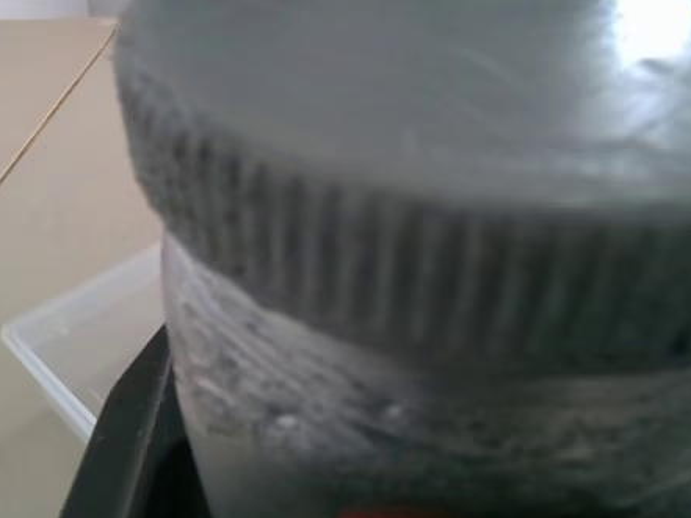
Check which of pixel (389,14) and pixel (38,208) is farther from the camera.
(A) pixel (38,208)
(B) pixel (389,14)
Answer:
(A)
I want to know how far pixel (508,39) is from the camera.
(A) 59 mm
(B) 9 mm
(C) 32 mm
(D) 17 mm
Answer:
(A)
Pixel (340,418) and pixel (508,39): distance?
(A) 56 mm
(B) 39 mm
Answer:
(B)
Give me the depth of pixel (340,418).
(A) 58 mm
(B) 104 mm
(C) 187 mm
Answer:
(A)
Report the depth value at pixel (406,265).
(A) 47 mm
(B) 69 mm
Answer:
(A)
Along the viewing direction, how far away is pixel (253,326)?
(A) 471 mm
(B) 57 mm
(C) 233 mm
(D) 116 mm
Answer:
(B)
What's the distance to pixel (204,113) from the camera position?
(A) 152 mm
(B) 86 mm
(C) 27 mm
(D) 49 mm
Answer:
(D)
